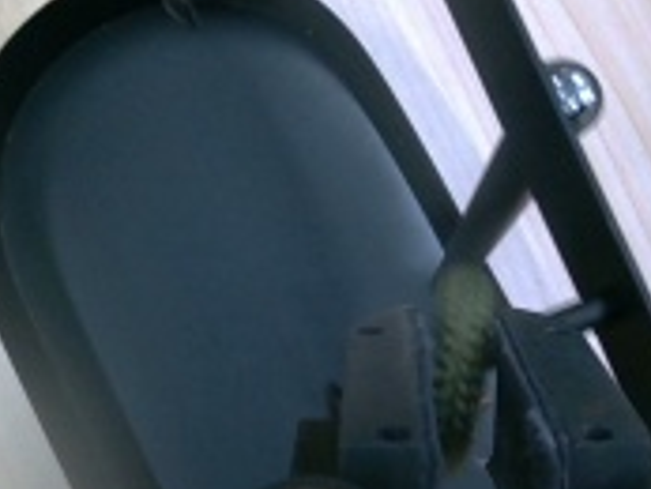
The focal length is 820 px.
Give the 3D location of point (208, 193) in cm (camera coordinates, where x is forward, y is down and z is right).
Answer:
(30.9, -1.8, -4.2)

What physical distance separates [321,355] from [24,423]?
11.0cm

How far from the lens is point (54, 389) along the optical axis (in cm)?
29.7

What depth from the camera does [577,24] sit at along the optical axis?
315 mm

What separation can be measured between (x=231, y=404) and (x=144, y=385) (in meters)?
0.032

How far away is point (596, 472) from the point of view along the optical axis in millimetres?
69

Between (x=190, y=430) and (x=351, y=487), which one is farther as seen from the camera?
(x=190, y=430)

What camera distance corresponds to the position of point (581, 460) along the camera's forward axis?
69mm

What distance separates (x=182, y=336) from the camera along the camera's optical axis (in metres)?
0.299

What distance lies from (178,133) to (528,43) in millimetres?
220

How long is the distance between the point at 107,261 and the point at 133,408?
0.179 feet

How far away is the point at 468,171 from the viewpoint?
0.308m

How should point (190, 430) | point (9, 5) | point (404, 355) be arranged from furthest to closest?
1. point (9, 5)
2. point (190, 430)
3. point (404, 355)

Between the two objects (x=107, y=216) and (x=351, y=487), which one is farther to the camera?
(x=107, y=216)

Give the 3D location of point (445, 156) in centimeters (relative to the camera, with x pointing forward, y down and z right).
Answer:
(31.0, -3.3, 4.6)

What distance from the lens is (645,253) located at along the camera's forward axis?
0.976 feet

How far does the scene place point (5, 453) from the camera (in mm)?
296

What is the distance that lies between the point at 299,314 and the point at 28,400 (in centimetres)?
10.2

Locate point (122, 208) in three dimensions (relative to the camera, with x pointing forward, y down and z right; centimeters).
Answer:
(30.9, -1.2, -7.4)

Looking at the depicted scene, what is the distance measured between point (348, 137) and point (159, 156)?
0.229ft

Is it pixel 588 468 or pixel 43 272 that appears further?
pixel 43 272

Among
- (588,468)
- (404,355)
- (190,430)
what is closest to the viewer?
(588,468)

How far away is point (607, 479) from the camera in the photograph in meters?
0.069
